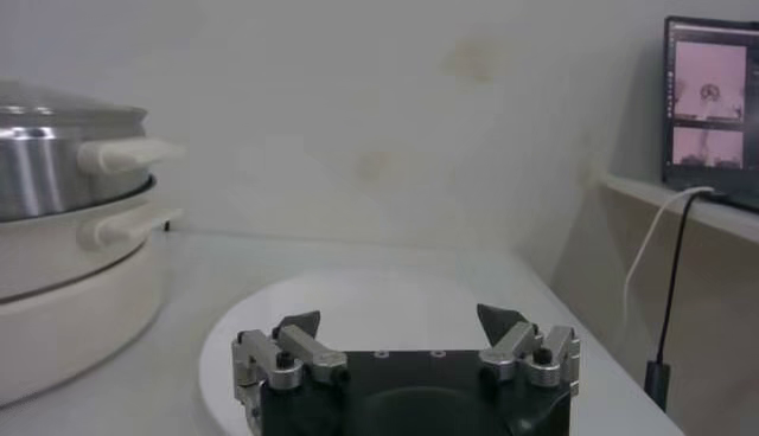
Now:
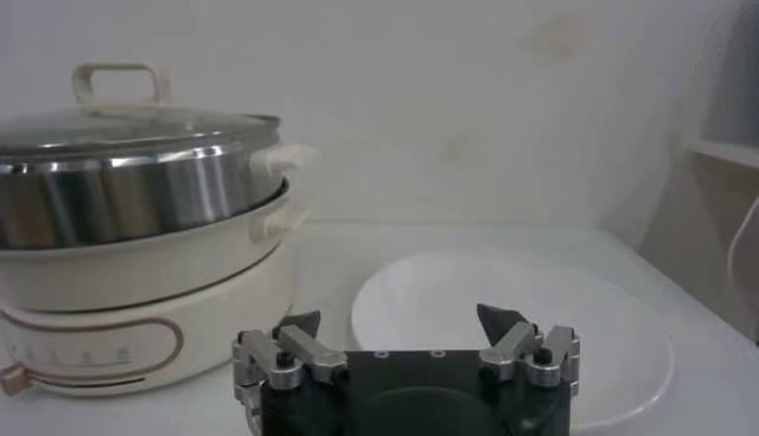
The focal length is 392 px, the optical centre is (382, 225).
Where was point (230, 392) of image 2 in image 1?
[24, 434]
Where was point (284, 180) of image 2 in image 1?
[150, 177]
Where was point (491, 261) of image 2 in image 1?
[392, 284]
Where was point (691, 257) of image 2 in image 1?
[600, 290]
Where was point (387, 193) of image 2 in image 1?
[298, 207]
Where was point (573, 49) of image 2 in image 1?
[491, 75]
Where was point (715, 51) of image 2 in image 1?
[621, 93]
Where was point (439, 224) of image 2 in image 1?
[352, 243]
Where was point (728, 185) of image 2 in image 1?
[633, 221]
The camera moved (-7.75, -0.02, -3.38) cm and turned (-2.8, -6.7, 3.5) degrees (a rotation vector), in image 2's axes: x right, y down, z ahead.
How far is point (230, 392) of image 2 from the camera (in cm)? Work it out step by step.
Match in image 1: (24, 434)
Lens distortion: small
Corrected for the turn = (24, 434) rotated by (2.8, 6.7, -3.5) degrees = (118, 411)
Parallax in x = 118 - 230 = -112 px
Pixels from centre = 118 - 382 = -264 px
Depth = (focal length · move right - pixels from centre · move ahead) / parallax = (392 · (-7.75) - (-264) · (-3.38)) / (-112) = (-3038 - 892.32) / (-112) = -3930.32 / (-112) = 35.1 cm
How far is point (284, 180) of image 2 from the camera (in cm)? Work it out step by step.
Match in image 1: (150, 177)
Lens distortion: small
Corrected for the turn = (150, 177) rotated by (2.8, 6.7, -3.5) degrees = (204, 173)
Parallax in x = 204 - 284 = -80 px
Pixels from centre = 204 - 382 = -178 px
Depth = (focal length · move right - pixels from centre · move ahead) / parallax = (392 · (-7.75) - (-178) · (-3.38)) / (-80) = (-3038 - 601.64) / (-80) = -3639.64 / (-80) = 45.5 cm
